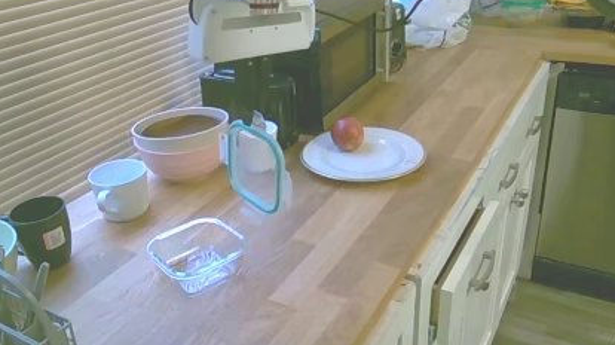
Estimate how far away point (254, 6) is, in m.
0.747
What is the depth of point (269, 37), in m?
0.788
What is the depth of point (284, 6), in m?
0.784
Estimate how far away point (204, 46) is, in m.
0.720
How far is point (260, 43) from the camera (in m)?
0.780
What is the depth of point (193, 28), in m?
0.723
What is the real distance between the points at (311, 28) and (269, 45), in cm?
7.9
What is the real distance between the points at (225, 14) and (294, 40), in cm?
13.1
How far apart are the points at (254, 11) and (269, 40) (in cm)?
4.9
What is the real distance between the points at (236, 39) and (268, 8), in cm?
5.7
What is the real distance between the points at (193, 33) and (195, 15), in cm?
2.2
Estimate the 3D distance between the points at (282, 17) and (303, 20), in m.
0.038
